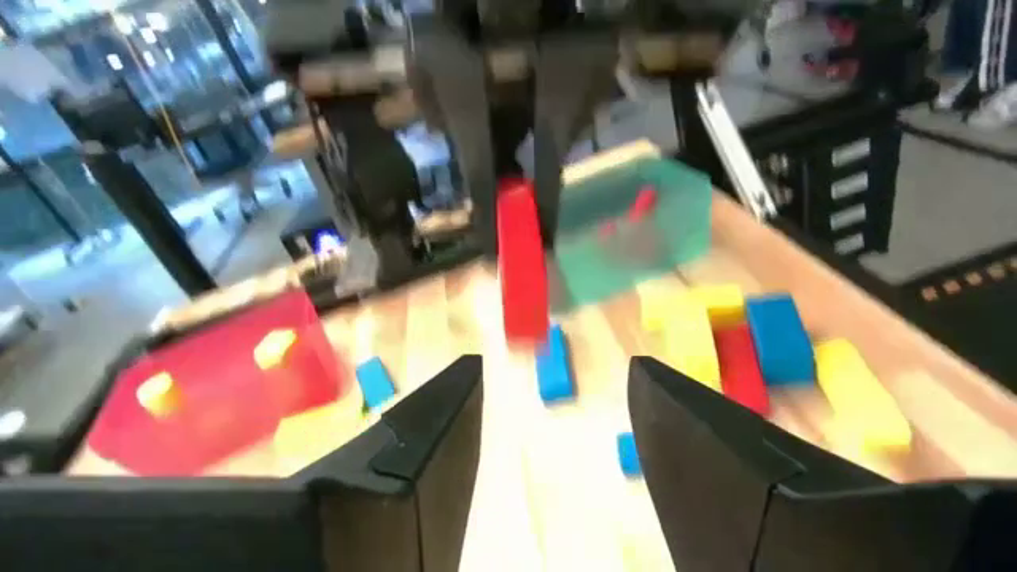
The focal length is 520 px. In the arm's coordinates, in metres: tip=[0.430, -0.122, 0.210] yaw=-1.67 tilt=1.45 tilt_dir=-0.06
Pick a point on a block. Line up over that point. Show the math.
Block: pixel (518, 272)
Where the gripper would land: below the image
Error right in the image ≈ -0.009 m
Error up in the image ≈ 0.056 m
Image right, in the arm's axes = (cos(yaw), sin(yaw)) = (cos(-1.67), sin(-1.67)) = (-0.099, -0.995)
Image up, in the arm's axes = (-sin(yaw), cos(yaw)) = (0.995, -0.099)
Move = error right × image right + error up × image up = -0.009 × (-0.099, -0.995) + 0.056 × (0.995, -0.099) = (0.057, 0.003) m
Target = tip + move = (0.430, -0.122) + (0.057, 0.003) = (0.487, -0.119) m
Distance to move = √(0.057² + 0.003²) = 0.057 m
Lined up before the move (within 0.02 m)? 0.057 ≥ 0.02, so no
